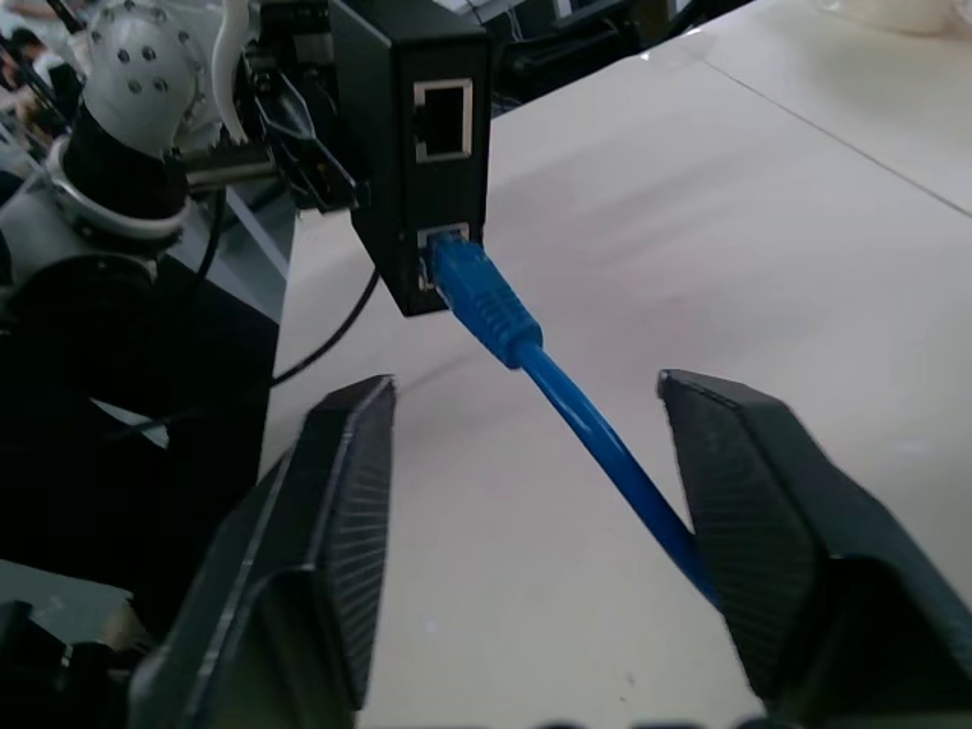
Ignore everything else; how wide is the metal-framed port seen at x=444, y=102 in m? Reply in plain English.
That'd be about 0.012m.
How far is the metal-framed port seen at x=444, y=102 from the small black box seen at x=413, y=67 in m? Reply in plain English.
Around 0.009m.
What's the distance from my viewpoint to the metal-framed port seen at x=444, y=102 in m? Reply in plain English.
It's about 0.119m away.
